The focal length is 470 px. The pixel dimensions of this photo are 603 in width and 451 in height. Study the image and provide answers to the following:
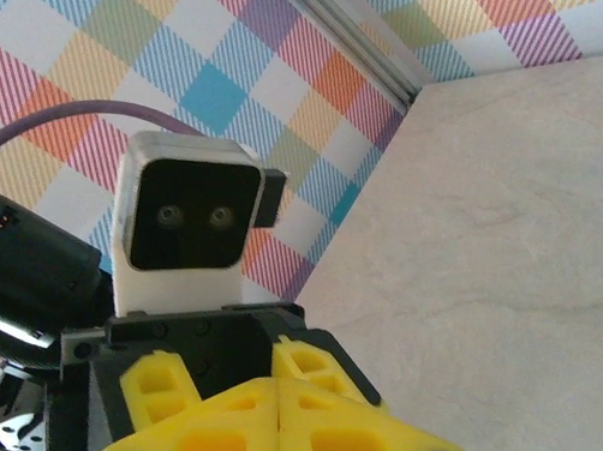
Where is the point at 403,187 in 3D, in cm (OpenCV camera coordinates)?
(16.2, -6.1, 76.9)

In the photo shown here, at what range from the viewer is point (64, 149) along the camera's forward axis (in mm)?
666

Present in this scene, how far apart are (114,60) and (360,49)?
432 mm

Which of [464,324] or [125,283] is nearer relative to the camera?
[125,283]

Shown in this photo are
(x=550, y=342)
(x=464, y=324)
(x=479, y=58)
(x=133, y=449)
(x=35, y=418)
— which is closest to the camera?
(x=133, y=449)

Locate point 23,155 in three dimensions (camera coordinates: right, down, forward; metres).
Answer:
(-0.393, -0.100, 0.640)

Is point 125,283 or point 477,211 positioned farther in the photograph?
point 477,211

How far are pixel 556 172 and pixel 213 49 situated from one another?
52.9 centimetres

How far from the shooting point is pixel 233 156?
0.504 ft

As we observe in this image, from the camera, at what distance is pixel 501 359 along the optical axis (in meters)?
0.49

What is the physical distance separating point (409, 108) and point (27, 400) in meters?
0.86

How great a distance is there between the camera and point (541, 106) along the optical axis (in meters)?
0.65

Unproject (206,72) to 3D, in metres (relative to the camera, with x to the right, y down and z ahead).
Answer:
(-0.155, -0.248, 0.754)

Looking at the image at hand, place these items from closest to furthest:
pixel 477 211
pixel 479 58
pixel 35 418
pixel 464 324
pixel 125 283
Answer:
pixel 125 283 → pixel 35 418 → pixel 464 324 → pixel 477 211 → pixel 479 58

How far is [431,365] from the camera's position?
21.67 inches

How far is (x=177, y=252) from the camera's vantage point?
161 millimetres

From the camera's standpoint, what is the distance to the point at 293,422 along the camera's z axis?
72mm

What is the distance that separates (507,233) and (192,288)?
49.2cm

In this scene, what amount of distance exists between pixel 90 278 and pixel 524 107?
25.09 inches

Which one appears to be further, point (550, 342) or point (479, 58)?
point (479, 58)

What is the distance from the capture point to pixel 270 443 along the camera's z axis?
0.216 ft

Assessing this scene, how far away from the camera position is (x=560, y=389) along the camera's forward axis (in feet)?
1.44

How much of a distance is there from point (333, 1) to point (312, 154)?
0.26 meters
